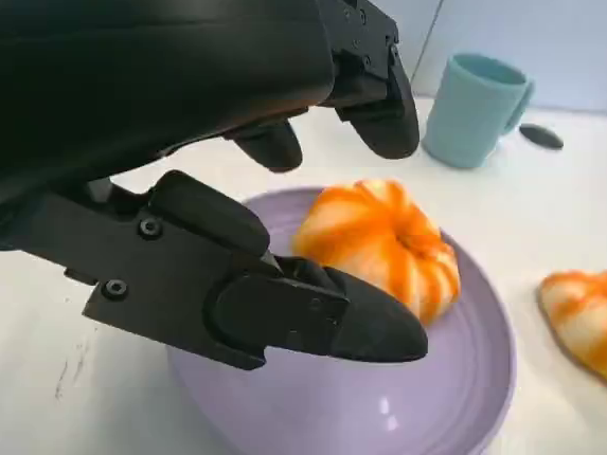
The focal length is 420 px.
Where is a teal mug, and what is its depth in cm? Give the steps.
Position in the image: (479, 111)
Endpoints: (458, 167), (496, 59)
Span in the image = sqrt((496 - 458)**2 + (167 - 59)**2) = 114 px
True span ~ 11.1 cm
Distance = focal length * true span / span in the image = 420 * 11.1 / 114 = 40.9 cm
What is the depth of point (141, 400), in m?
0.208
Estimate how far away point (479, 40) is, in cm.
48.3
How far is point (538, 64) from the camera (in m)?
0.529
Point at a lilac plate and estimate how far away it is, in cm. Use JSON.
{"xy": [462, 392], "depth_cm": 23.6}
